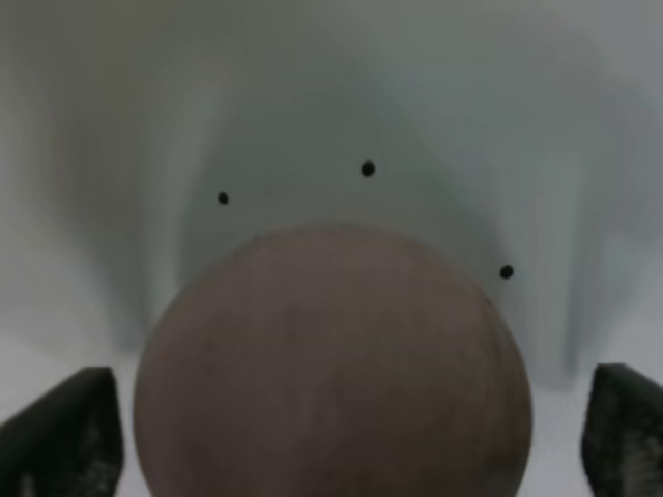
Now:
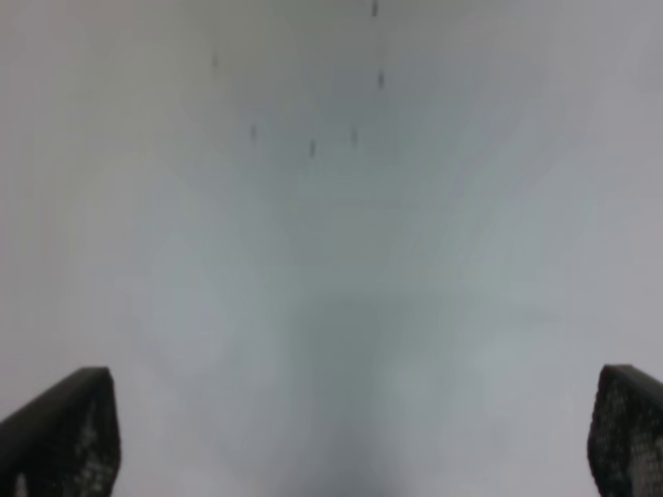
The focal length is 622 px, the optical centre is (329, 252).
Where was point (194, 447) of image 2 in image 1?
out of view
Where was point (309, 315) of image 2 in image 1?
out of view
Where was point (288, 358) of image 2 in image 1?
out of view
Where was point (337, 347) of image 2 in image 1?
out of view
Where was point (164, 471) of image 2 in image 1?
out of view
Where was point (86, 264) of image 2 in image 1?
out of view
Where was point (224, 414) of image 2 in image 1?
out of view
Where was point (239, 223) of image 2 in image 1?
out of view
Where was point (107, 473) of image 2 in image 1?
on the gripper
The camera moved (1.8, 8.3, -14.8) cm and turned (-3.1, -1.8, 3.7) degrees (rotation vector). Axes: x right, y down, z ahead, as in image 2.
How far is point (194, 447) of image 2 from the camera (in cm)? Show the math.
Match in image 1: out of view, so can't triangulate
Estimated depth ≈ 32.7 cm
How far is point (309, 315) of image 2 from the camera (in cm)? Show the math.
Match in image 1: out of view, so can't triangulate
Estimated depth ≈ 30.6 cm
